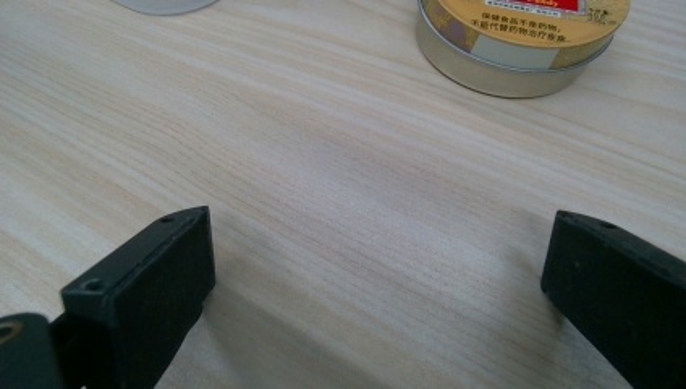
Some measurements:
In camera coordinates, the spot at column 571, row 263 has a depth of 7.4 cm.
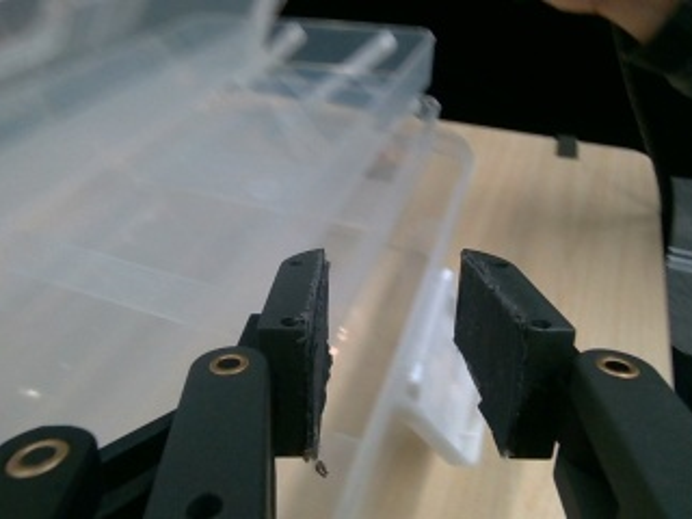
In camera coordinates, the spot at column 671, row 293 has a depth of 120.1 cm.
